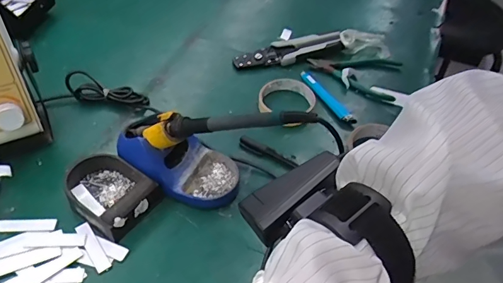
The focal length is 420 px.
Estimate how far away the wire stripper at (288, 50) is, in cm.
71.0
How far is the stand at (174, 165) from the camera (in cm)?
51.3
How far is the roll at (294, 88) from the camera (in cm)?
63.2
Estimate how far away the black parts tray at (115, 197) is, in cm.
49.3
